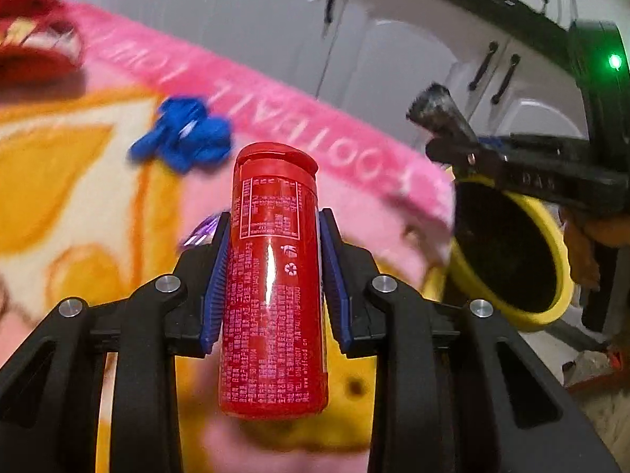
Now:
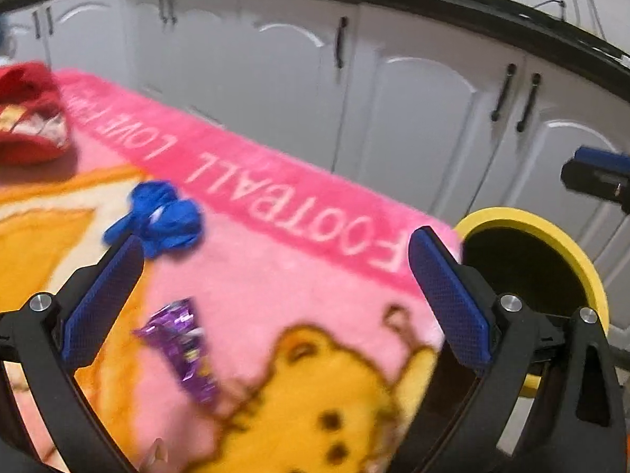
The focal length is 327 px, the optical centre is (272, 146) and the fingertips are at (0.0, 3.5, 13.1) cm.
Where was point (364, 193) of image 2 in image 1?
[371, 130]
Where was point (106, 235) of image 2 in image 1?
[132, 149]
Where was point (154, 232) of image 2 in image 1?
[187, 145]
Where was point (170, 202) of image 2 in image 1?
[201, 117]
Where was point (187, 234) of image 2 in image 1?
[220, 149]
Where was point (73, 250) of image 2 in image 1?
[93, 166]
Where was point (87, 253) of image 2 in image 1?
[110, 168]
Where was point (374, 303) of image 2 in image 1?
[393, 222]
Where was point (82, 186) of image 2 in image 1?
[95, 103]
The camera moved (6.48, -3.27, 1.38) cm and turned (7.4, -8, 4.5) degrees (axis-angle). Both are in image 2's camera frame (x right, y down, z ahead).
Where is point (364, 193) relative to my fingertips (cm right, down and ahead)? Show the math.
In image 1: (371, 130)
Lens distortion: small
With the camera's turn undone = (371, 130) rotated by (-7.4, 8, -4.5) degrees = (423, 163)
Parallax in x = 423 - 364 = 59 px
Pixels from centre = 423 - 272 = 151 px
Depth = (focal length * move right - pixels from centre * move ahead) / parallax = (327 * 6.48 - 151 * 1.38) / 59 = (2118.96 - 208.38) / 59 = 1910.58 / 59 = 32.4 cm
Right of the camera ~ 9.4 cm
Down from the camera ~ 4.8 cm
Offset = (right, down, depth) - fingertips = (9.4, 4.8, 32.4) - (0.0, 3.5, 13.1) = (9.4, 1.3, 19.3) cm
Between the fingers? no
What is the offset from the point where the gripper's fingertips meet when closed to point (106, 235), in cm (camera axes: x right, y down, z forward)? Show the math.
In image 1: (132, 149)
Lens distortion: too large to triangulate
Depth ~ 24.1 cm
Right of the camera ~ -13.9 cm
Down from the camera ~ 7.5 cm
Offset = (right, down, depth) - fingertips = (-13.9, 7.5, 24.1) - (0.0, 3.5, 13.1) = (-13.9, 4.0, 11.0) cm
Between the fingers? no
